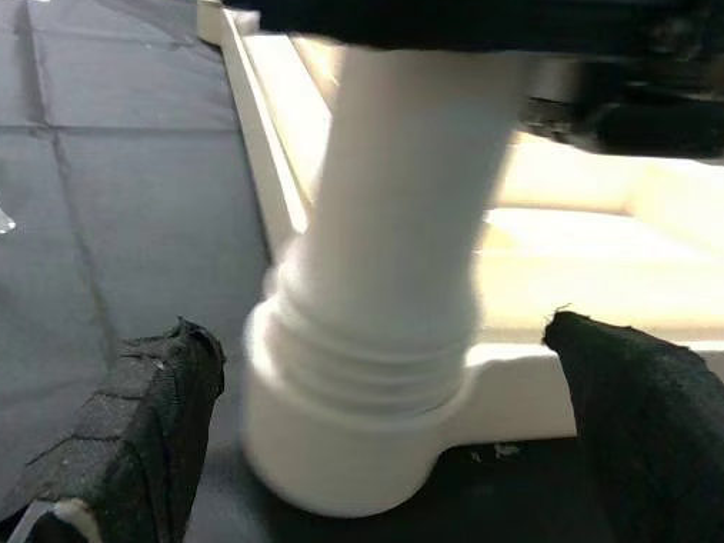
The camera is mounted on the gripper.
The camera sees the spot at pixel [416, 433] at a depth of 13.3 cm.
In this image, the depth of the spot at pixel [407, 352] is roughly 12.1 cm.
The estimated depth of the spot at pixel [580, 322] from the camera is 10.2 cm.
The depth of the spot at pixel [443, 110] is 9.7 cm.
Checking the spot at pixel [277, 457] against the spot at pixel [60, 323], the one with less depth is the spot at pixel [277, 457].
